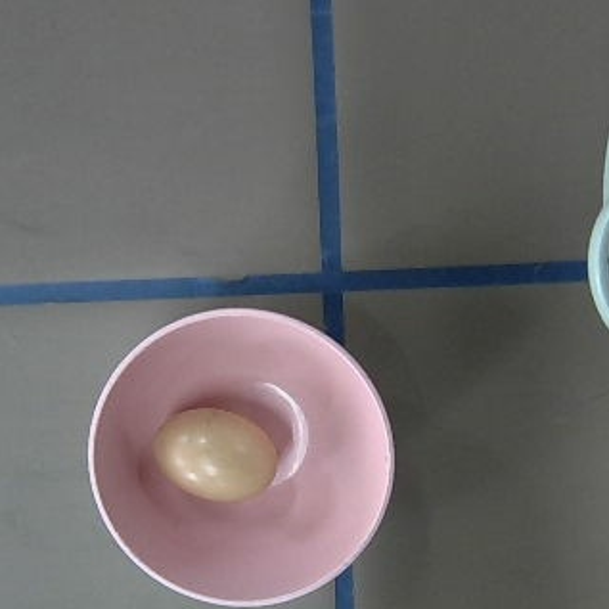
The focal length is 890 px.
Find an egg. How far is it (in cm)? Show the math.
Pixel: (213, 451)
Endpoints: (154, 454), (276, 454)
Apparent size = 276 - 154 = 122 px
True size ≈ 5.7 cm
Distance = focal length * true size / apparent size = 890 * 5.7 / 122 = 41.6 cm
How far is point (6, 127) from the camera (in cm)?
41.3
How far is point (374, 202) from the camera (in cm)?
41.8
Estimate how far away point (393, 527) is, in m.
0.449
